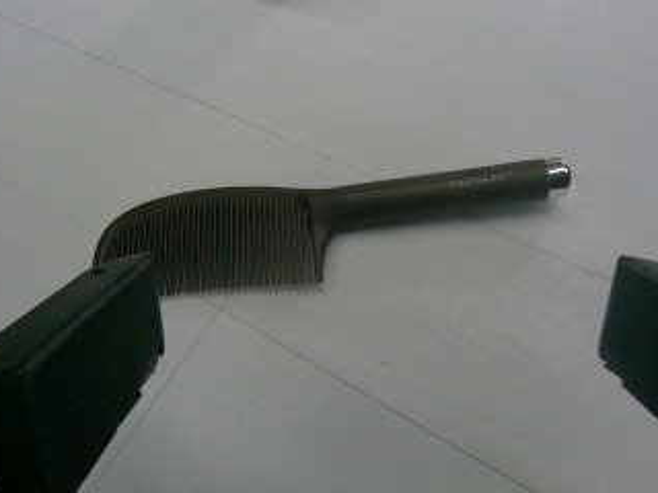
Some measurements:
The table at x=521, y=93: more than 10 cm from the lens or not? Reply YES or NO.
YES
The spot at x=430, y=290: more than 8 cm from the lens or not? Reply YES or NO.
YES
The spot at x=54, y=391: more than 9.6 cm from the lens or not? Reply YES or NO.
NO
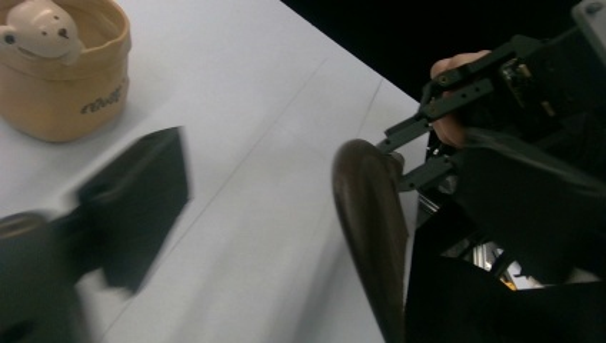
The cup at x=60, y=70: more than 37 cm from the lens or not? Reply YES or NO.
NO
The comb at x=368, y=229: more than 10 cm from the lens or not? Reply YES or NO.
NO
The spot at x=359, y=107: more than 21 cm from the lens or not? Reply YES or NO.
YES
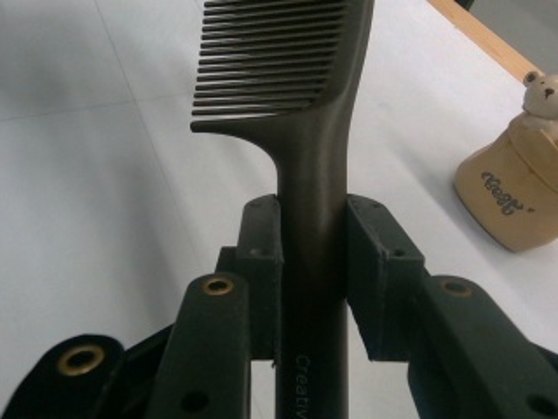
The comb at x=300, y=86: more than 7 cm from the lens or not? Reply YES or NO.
YES
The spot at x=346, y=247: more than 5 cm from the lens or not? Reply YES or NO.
YES
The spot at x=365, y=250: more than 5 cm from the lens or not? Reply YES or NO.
YES
